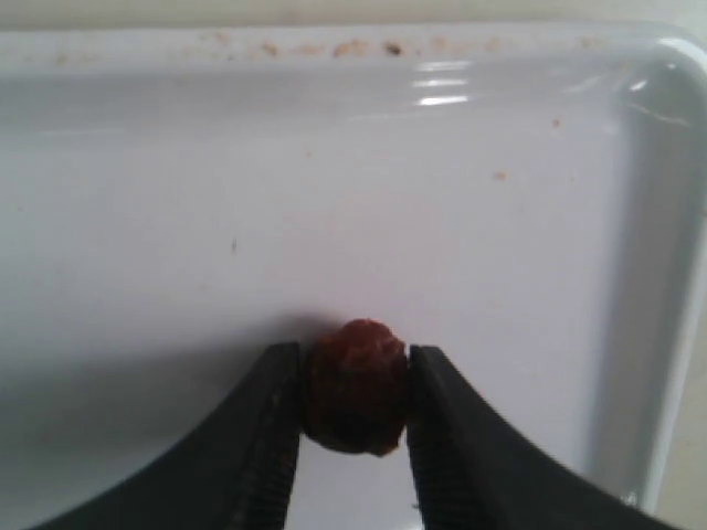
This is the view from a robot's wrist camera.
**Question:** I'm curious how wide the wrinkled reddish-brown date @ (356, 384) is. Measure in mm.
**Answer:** approx. 20 millimetres

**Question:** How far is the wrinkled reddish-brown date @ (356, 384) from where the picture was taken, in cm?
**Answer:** approx. 10.9 centimetres

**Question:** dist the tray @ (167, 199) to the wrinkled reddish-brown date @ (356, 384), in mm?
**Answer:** approx. 52 millimetres

